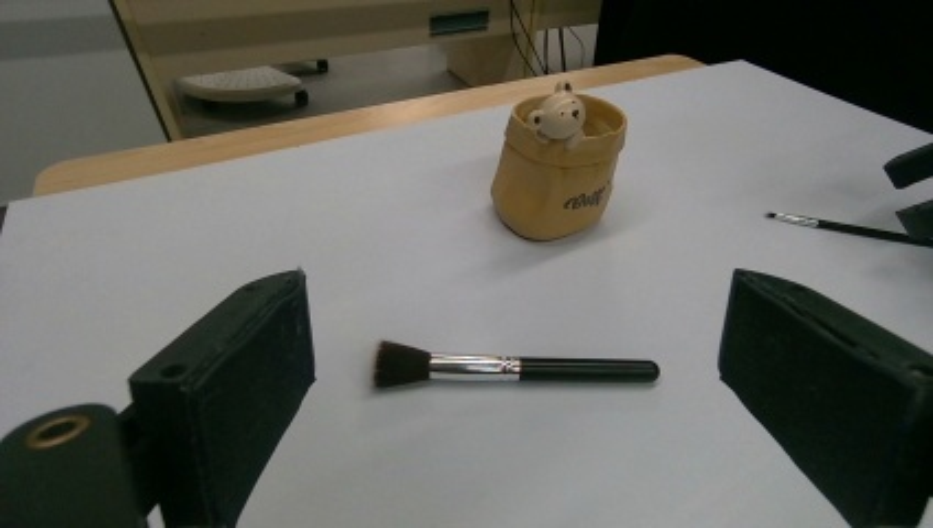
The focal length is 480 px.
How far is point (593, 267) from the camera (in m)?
0.317
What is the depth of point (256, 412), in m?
0.075
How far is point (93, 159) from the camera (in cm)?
42.6
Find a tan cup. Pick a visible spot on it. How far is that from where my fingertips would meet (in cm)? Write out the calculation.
Where the fingertips would meet: at (508, 295), depth ≈ 11.4 cm
Tan cup: at (553, 183), depth ≈ 30.2 cm
Forward = object depth − fingertip depth = 30.2 − 11.4 = 18.8 cm
Right of the fingertips ≈ 4.5 cm
Down from the fingertips ≈ -5.8 cm
Total distance = √(forward² + right² + down²) = √(18.8² + 4.5² + (-5.8)²) = 20.2 cm
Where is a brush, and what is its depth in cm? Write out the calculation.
Location: (405, 364)
Opposite edges: (377, 364), (654, 364)
Span in pixels = 654 − 377 = 277 px
Physical span ≈ 14.3 cm
Distance from the camera = focal length × physical span / span in pixels = 480 × 14.3 / 277 = 24.8 cm
